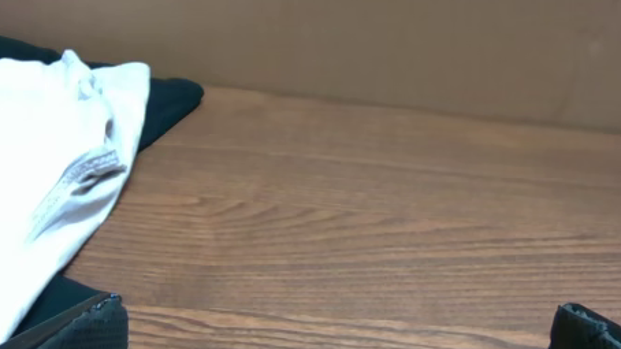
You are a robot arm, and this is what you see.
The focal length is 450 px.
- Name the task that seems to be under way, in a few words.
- Possibly handling cloth
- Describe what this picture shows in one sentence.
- A mostly bare wooden surface with a plain tan wall behind it, white and black fabric at the left, and dark gripper tips at the bottom corners.
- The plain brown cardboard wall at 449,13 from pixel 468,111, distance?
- approx. 14.8 centimeters
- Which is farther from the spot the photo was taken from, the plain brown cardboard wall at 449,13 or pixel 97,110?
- the plain brown cardboard wall at 449,13
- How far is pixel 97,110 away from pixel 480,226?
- approx. 36.7 centimeters
